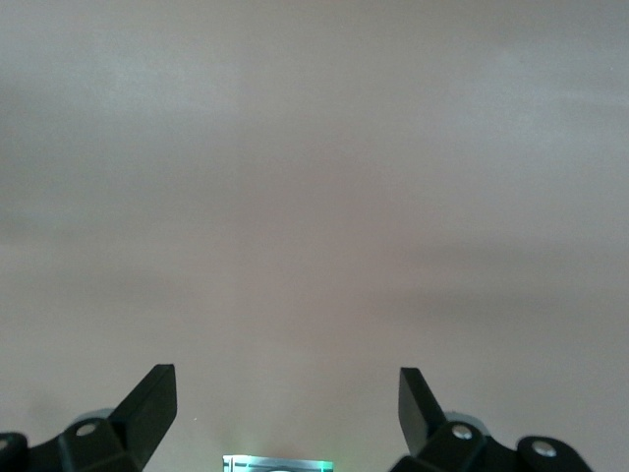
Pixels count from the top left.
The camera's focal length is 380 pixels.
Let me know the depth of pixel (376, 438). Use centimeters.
64.4 centimeters.
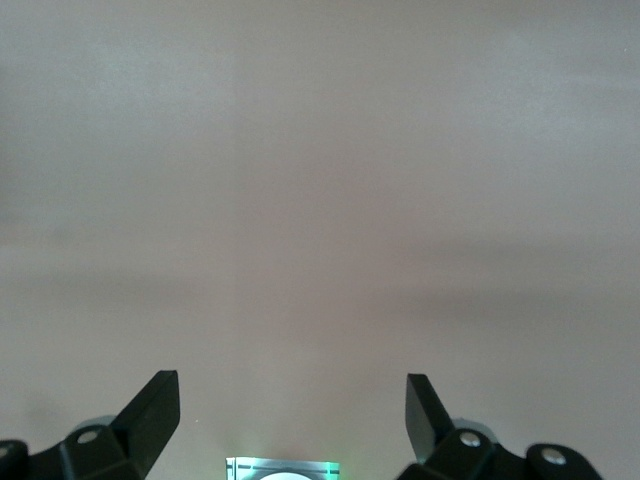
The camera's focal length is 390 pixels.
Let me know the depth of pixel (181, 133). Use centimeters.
53.2 centimeters.
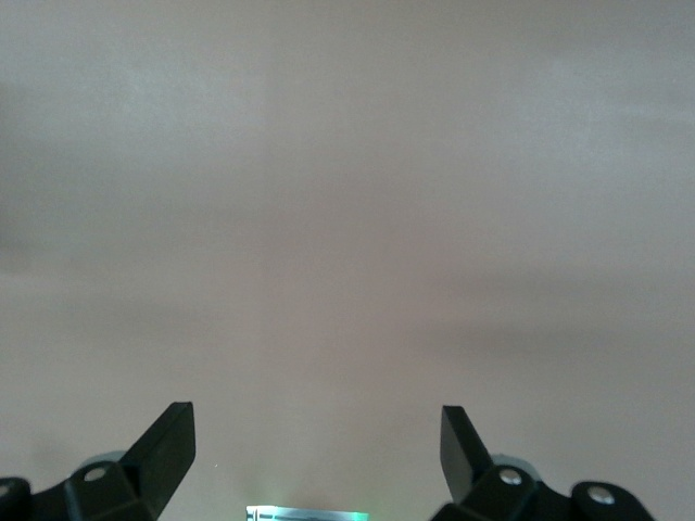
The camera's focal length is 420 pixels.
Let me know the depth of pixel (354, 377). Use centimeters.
60.8 centimeters.
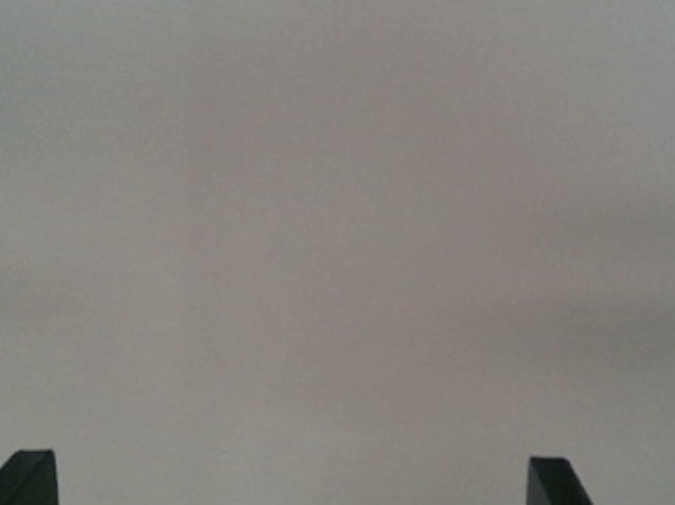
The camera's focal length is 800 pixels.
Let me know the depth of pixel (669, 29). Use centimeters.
53.3 centimeters.
